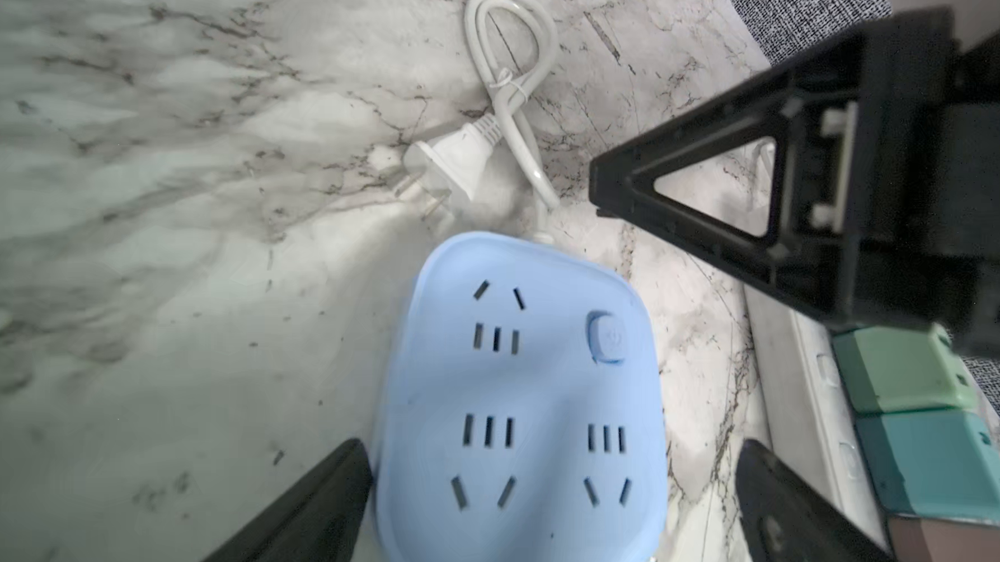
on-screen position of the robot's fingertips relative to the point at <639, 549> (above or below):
above
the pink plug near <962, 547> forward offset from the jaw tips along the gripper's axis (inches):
1.0
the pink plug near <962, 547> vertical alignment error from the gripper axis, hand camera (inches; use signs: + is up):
-3.6
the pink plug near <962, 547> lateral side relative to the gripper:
right
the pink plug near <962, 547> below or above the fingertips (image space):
below
